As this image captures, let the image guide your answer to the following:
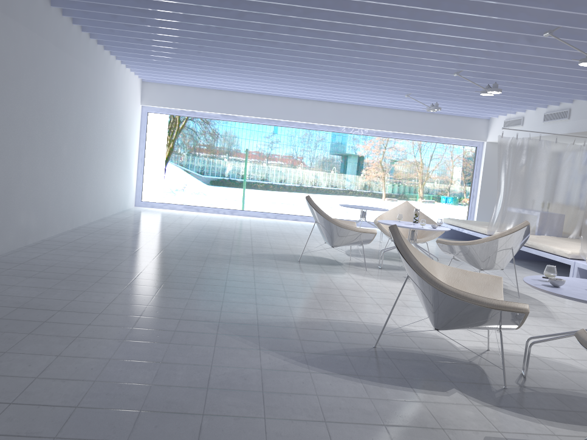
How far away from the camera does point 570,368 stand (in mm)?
3246

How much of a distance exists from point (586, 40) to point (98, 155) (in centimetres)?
625

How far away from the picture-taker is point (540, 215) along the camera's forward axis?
8388 millimetres

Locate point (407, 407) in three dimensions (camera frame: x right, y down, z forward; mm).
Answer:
(516, 851, 2446)

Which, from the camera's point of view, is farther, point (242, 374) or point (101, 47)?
point (101, 47)

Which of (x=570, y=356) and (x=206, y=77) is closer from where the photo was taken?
(x=570, y=356)

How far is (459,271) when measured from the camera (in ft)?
11.6

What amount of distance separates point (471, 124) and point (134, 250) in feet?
25.8

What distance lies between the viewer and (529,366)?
3.21 m

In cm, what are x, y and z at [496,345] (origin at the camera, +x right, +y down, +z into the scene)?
(135, 83, 359)

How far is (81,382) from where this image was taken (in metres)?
2.36

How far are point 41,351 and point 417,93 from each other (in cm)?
743

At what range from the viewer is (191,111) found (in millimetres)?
10686

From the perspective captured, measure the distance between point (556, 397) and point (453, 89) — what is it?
20.2ft

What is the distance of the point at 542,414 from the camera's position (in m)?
2.53

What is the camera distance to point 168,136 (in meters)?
12.3

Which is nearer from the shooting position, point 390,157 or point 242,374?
point 242,374

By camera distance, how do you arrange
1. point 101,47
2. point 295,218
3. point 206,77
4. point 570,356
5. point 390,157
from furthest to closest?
point 390,157, point 295,218, point 206,77, point 101,47, point 570,356

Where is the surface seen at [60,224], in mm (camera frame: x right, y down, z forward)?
(-2789, 51, 6416)

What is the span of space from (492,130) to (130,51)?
7.14 meters

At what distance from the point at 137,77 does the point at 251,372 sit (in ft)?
27.6

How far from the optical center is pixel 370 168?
1277 centimetres

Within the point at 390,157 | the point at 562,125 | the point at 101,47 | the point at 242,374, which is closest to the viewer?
the point at 242,374
